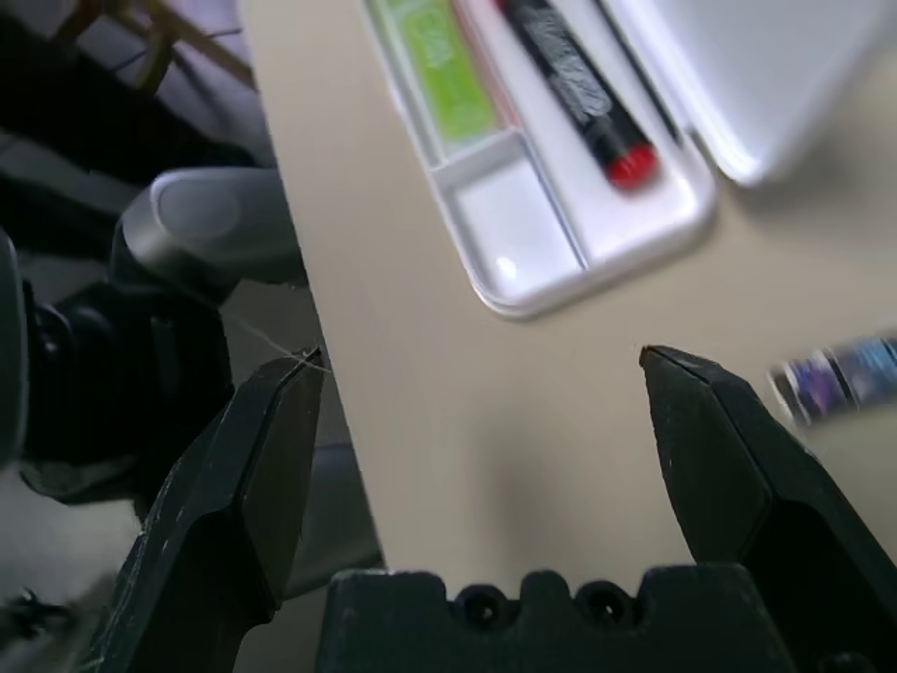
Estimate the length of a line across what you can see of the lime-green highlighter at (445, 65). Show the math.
Real size ≈ 2.4 cm
Endpoints: (415, 78), (469, 55)
Size in the image = √((469 - 415)² + (78 - 55)²) = 59 px
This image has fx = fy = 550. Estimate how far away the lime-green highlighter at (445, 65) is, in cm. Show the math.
Distance = focal length · real size / size in the image = 550 · 2.4 / 59 = 22.4 cm
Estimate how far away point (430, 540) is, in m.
0.19
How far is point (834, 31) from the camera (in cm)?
12.4
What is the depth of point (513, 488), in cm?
19.0
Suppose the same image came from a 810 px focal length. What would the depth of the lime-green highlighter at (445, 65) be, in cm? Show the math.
Distance = focal length · real size / size in the image = 810 · 2.4 / 59 = 32.9 cm
